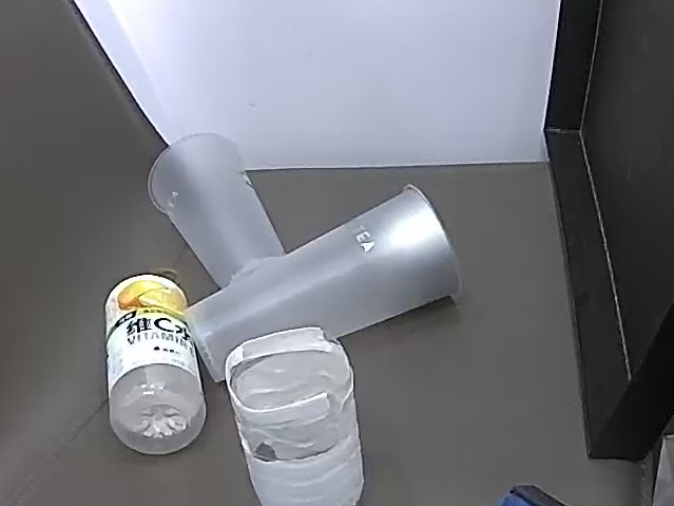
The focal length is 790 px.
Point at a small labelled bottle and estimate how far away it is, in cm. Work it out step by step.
Location: (157, 407)
Opposite edges: (107, 370), (196, 358)
Size in pixels = √((196 − 107)² + (370 − 358)²) = 90 px
Physical size ≈ 5.7 cm
Depth = focal length × physical size / size in pixels = 790 × 5.7 / 90 = 50.0 cm
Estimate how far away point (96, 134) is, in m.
0.654
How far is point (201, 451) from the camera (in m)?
0.496
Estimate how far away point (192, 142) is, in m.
0.631
